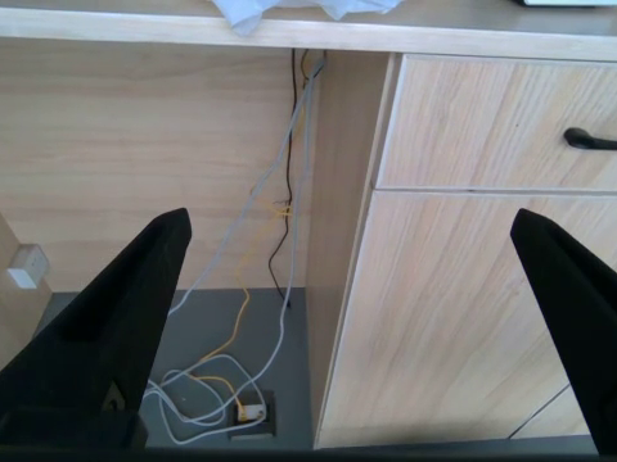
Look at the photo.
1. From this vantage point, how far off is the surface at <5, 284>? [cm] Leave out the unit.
102.3
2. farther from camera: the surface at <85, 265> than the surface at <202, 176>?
yep
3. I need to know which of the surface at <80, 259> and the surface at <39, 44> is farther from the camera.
surface at <80, 259>
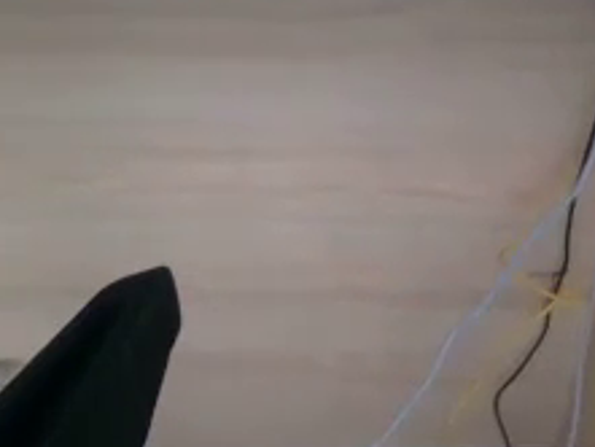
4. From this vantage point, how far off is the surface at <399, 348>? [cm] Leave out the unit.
108.2
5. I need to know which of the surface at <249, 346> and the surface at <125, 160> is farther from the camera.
surface at <249, 346>
